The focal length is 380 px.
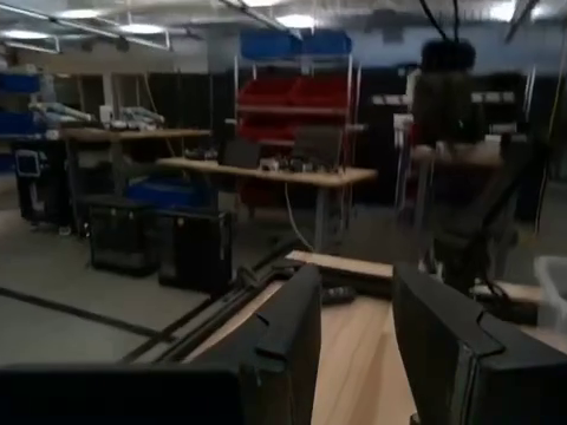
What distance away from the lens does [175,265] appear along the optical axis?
2.671 metres

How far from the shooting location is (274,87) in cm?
372.0

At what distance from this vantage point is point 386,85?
354.5 cm

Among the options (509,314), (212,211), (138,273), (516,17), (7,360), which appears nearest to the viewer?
(509,314)

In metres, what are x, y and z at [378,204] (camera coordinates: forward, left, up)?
(3.769, -0.957, 0.077)

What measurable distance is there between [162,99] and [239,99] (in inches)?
68.91

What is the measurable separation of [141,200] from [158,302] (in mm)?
1064

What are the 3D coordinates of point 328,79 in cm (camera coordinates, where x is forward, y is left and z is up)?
(359.6, -43.6, 125.6)

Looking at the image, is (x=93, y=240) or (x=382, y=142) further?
(x=382, y=142)

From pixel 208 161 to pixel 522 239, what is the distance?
9.460 feet

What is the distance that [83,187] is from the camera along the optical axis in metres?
3.674

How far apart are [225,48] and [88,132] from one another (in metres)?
2.024

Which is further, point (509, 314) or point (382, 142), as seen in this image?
point (382, 142)

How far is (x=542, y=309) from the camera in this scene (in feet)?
1.642

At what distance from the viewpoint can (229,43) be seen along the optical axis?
4607mm

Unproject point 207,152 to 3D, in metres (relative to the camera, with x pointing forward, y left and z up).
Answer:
(3.533, 0.679, 0.540)

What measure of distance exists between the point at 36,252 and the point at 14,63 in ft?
10.926

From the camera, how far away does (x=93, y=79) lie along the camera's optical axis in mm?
5296

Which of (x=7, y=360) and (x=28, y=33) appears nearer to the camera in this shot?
(x=7, y=360)

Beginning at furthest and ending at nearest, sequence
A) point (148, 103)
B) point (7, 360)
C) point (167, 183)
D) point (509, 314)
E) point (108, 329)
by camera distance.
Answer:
point (148, 103) > point (167, 183) > point (108, 329) > point (7, 360) > point (509, 314)

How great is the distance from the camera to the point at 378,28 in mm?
4036

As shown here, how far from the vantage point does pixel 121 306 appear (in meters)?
2.426

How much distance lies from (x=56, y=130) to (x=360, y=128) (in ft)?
9.056
